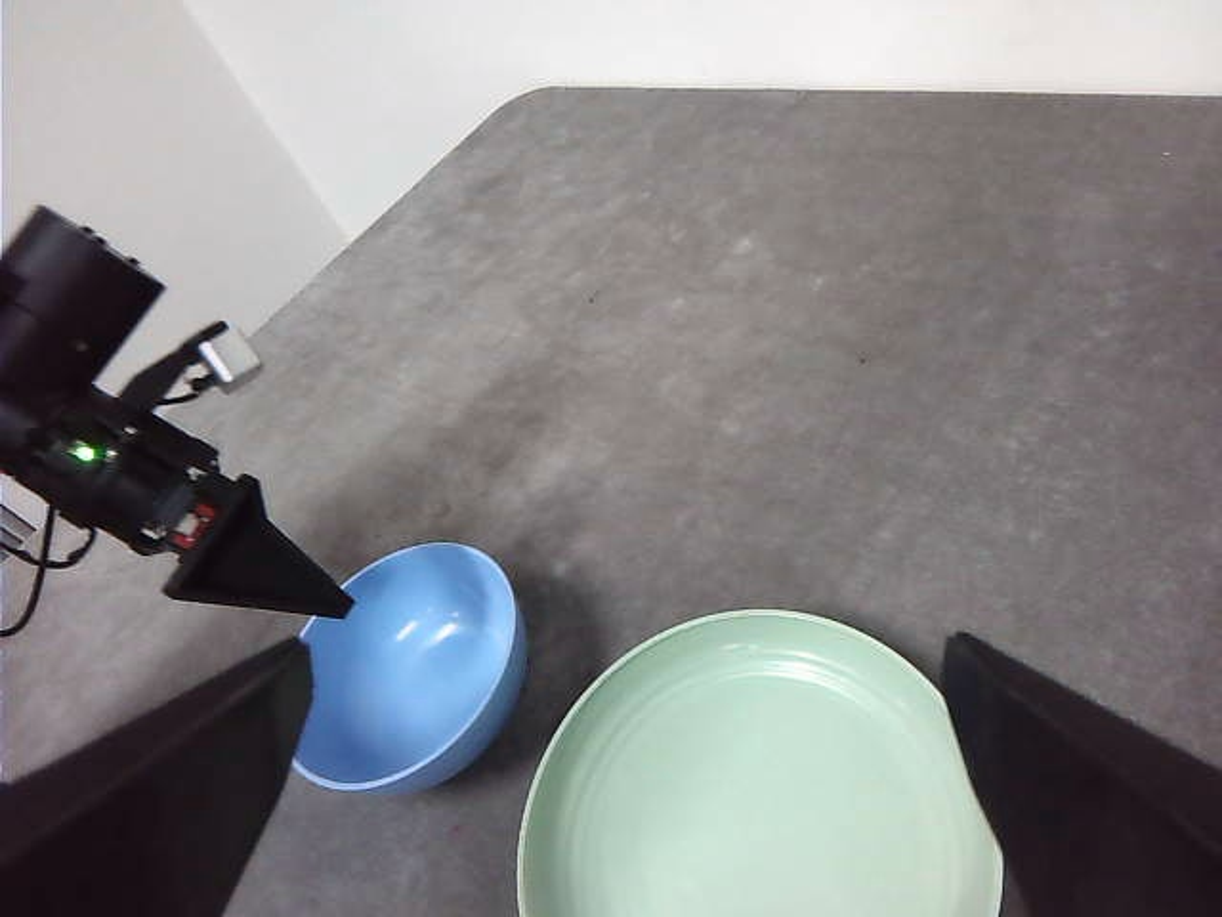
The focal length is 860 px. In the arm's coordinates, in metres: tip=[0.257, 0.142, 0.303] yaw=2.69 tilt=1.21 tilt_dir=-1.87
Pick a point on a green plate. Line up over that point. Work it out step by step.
Green plate: at (760, 765)
Spot straight below the gripper: below the picture
Offset right in the picture ≈ -0.039 m
Offset up in the picture ≈ 0.118 m
Picture right, in the arm's axes = (cos(yaw), sin(yaw)) = (cos(2.69), sin(2.69)) = (-0.900, 0.436)
Picture up, in the arm's axes = (-sin(yaw), cos(yaw)) = (-0.436, -0.900)
Move = offset right × picture right + offset up × picture up = -0.039 × (-0.900, 0.436) + 0.118 × (-0.436, -0.900) = (-0.016, -0.123) m
Target = tip + move = (0.257, 0.142) + (-0.016, -0.123) = (0.241, 0.019) m
Length of the move = √((-0.016)² + (-0.123)²) = 0.124 m
Already lined up (within 0.02 m)? 0.124 ≥ 0.02, so no
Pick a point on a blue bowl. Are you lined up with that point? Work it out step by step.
Blue bowl: at (417, 673)
Spot straight below the gripper: below the picture
Offset right in the picture ≈ -0.223 m
Offset up in the picture ≈ 0.198 m
Picture right, in the arm's axes = (cos(yaw), sin(yaw)) = (cos(2.69), sin(2.69)) = (-0.900, 0.436)
Picture up, in the arm's axes = (-sin(yaw), cos(yaw)) = (-0.436, -0.900)
Move = offset right × picture right + offset up × picture up = -0.223 × (-0.900, 0.436) + 0.198 × (-0.436, -0.900) = (0.114, -0.275) m
Target = tip + move = (0.257, 0.142) + (0.114, -0.275) = (0.371, -0.133) m
Length of the move = √(0.114² + (-0.275)²) = 0.298 m
Lined up (within 0.02 m)? 0.298 ≥ 0.02, so no
